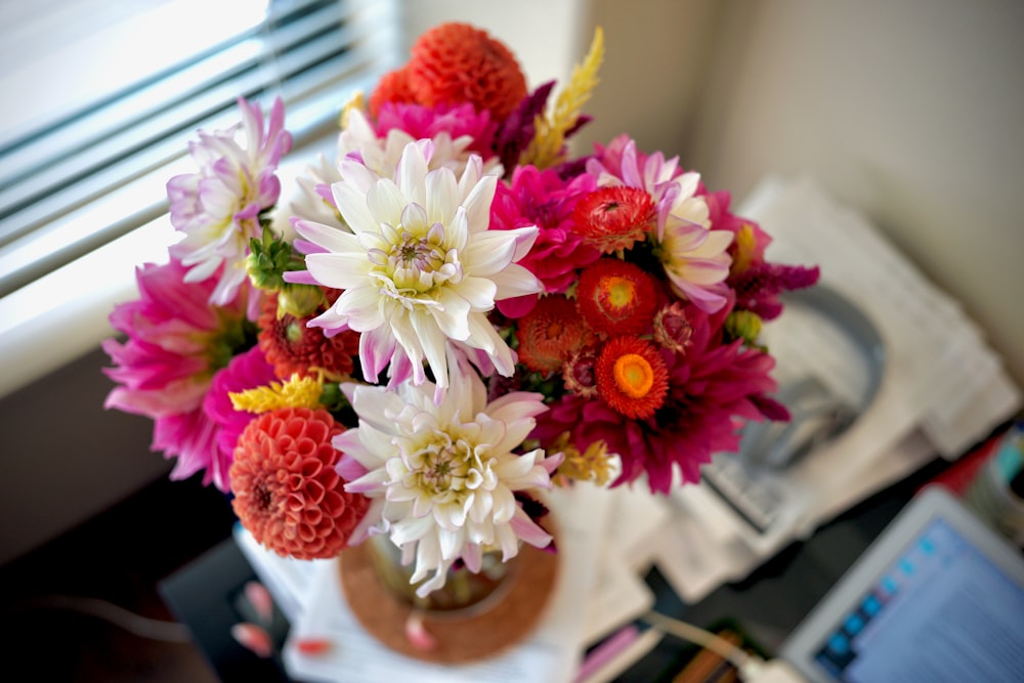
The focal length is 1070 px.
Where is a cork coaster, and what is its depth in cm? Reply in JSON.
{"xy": [453, 625], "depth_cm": 79.1}
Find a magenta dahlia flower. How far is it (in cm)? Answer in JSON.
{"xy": [683, 410], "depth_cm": 58.5}
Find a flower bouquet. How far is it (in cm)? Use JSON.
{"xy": [448, 319], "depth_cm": 51.9}
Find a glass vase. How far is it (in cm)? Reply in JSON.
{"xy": [456, 581], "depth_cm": 75.1}
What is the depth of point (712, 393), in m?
0.582
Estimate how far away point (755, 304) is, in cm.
60.4
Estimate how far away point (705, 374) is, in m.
0.575
